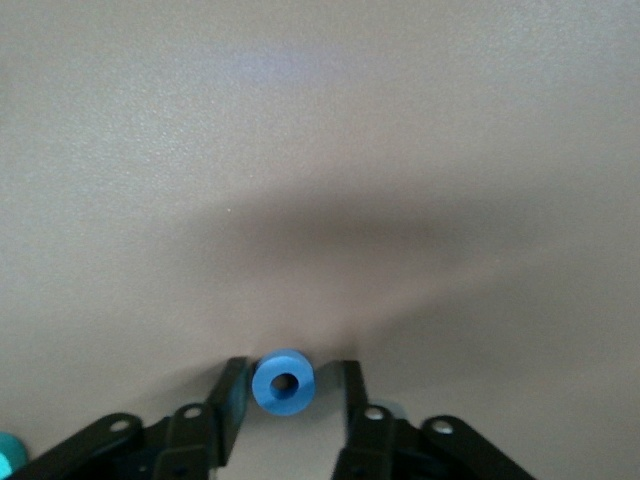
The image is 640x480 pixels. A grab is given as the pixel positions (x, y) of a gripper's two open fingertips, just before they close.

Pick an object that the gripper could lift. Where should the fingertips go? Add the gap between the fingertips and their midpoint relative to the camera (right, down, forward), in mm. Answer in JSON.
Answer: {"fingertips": [[226, 376], [341, 379]], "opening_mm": 47, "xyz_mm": [-15, 56, 157]}

